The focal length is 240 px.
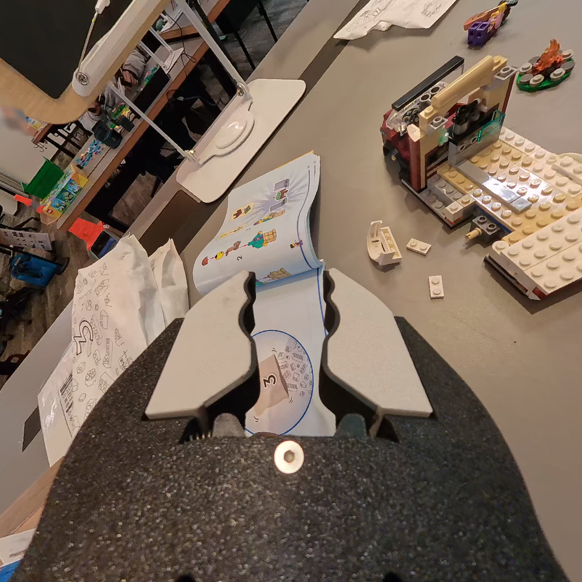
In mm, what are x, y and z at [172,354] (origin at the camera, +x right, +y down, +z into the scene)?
(-37, 20, 77)

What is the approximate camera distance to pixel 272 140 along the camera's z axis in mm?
341

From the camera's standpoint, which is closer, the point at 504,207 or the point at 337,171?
the point at 504,207

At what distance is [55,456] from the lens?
0.312 meters

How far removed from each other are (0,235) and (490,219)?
4458 mm

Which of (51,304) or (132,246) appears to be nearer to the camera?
(132,246)

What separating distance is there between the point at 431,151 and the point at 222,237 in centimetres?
20.7

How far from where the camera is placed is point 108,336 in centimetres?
23.5

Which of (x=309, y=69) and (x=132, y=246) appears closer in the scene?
(x=132, y=246)

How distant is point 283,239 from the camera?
204 mm

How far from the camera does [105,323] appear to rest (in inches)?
9.32

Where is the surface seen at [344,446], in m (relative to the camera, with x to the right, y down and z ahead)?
(0.011, 0.033, 0.051)

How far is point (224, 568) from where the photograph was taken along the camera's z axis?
0.037 meters

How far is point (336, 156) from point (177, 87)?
1427 mm

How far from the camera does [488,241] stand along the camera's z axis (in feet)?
0.552

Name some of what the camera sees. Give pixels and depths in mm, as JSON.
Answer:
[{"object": "grey table", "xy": [473, 346], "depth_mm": 154}, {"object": "open instruction booklet", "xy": [271, 233], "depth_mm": 215}, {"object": "desk lamp", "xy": [252, 126], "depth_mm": 367}, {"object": "partly built brick model", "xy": [472, 163], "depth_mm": 173}]

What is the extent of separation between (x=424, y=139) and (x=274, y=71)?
0.390 m

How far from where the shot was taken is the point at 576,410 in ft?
0.409
